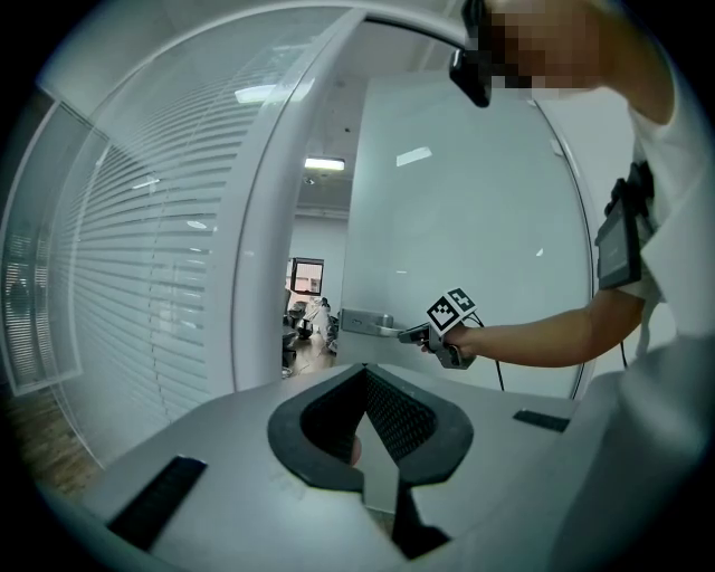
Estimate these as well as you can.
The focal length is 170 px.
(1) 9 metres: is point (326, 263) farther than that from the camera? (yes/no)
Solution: No.
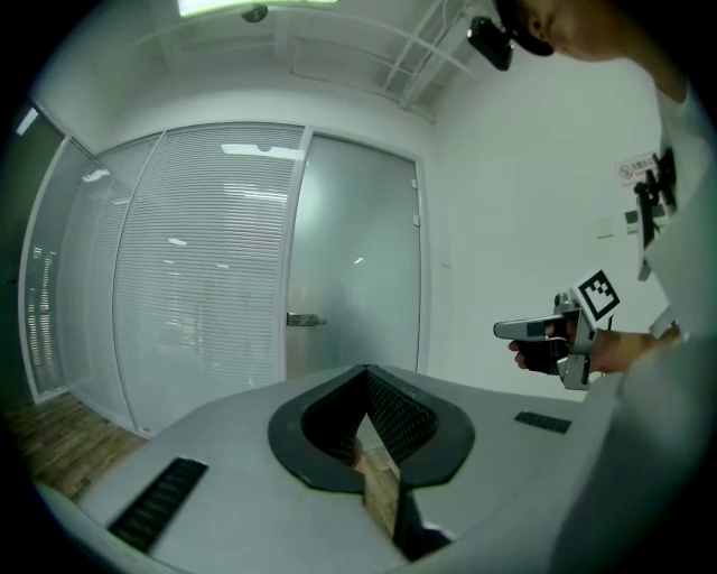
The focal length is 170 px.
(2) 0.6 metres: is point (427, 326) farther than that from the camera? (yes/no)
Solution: Yes.
